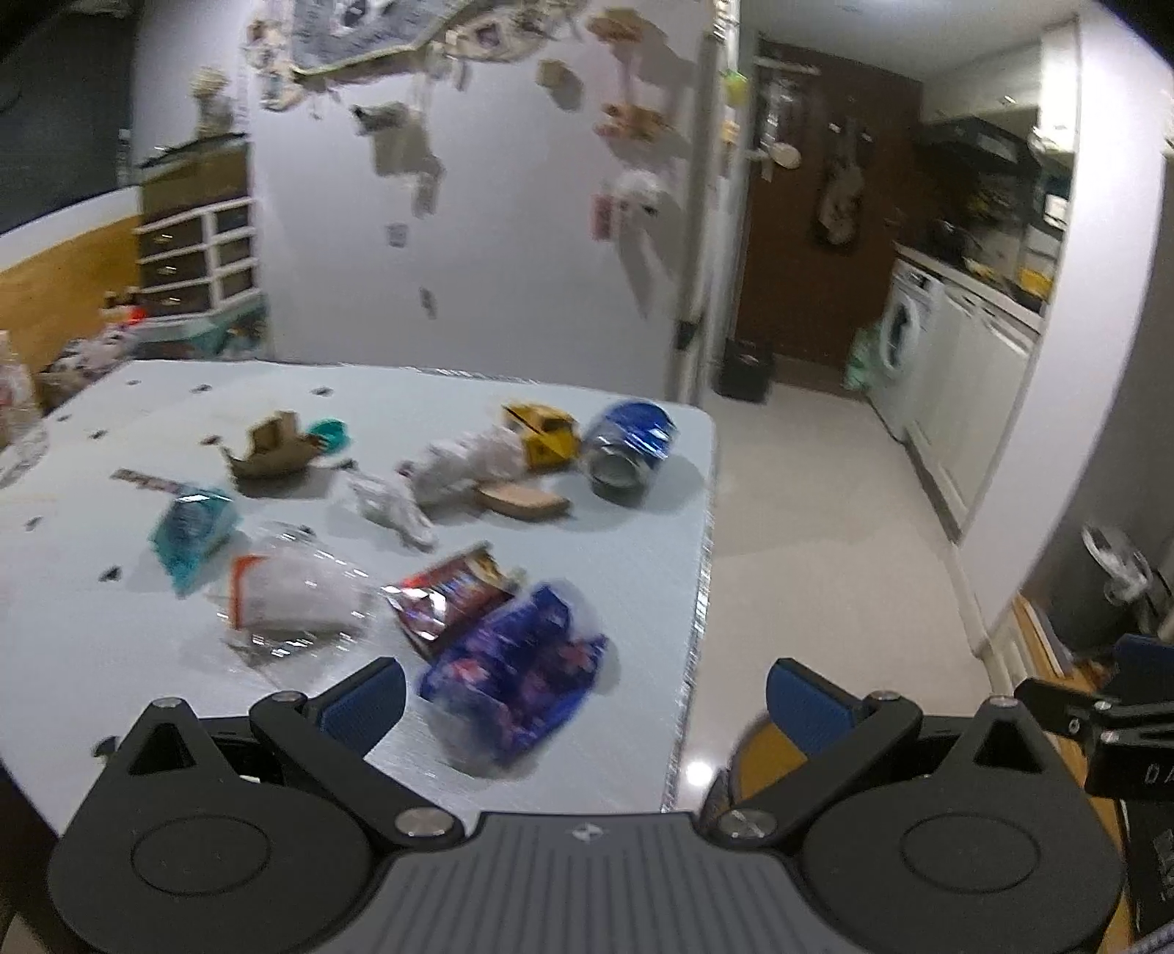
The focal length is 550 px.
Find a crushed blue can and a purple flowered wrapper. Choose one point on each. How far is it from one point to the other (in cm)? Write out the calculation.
Crushed blue can: at (628, 448), depth ≈ 47.7 cm
Purple flowered wrapper: at (514, 668), depth ≈ 31.4 cm
Difference in the image plane ≈ 17.3 cm
Depth difference = 47.7 − 31.4 = 16.3 cm
Total distance = √(difference in the image plane² + depth difference²) = √(17.3² + 16.3²) = 23.8 cm
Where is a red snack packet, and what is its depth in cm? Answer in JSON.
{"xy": [448, 595], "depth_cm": 36.3}
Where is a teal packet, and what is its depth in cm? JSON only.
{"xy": [193, 530], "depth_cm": 38.6}
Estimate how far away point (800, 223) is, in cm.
251.3
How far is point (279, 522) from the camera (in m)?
0.458
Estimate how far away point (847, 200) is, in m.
2.348
